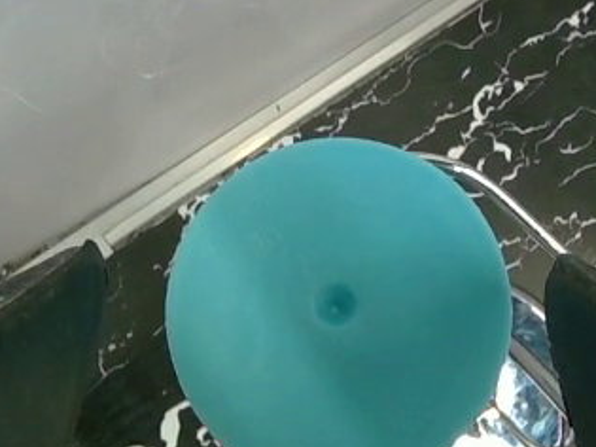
Query: What's the camera depth reading for the surface at (333, 292)?
Result: about 164 mm
Query: From this vantage point, how far off is the surface at (453, 16)?
Result: about 533 mm
Query: Say the depth of the surface at (87, 300).
Result: about 145 mm
